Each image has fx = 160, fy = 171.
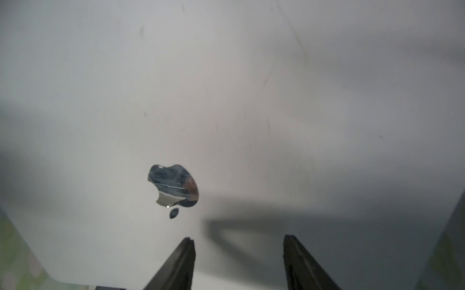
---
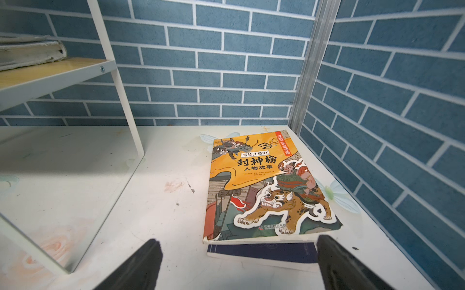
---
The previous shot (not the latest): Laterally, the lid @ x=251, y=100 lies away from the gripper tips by 0.3 inches to the right.
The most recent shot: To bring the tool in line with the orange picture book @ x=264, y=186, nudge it right.
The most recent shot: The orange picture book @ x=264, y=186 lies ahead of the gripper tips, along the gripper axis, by 6.1 inches.
